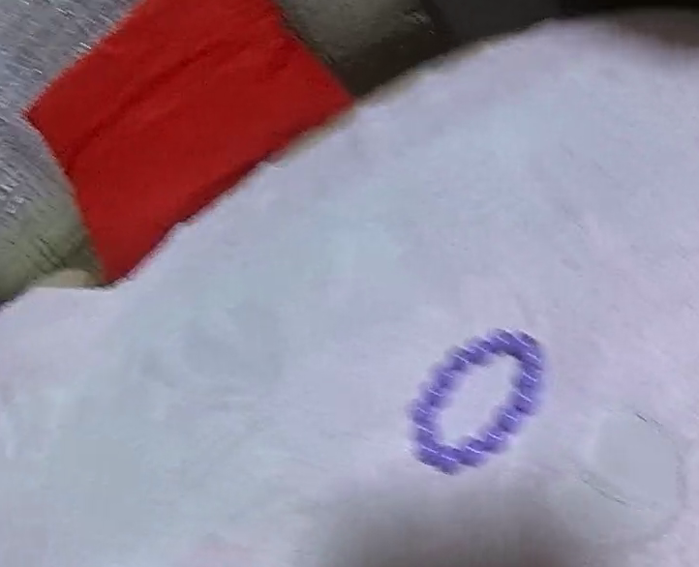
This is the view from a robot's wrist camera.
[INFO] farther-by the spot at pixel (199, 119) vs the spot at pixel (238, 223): 9 inches.
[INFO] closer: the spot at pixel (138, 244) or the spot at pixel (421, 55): The spot at pixel (138, 244).
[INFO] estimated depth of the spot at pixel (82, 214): 32 inches.
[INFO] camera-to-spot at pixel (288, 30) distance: 31 inches.
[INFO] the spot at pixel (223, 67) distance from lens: 30 inches.
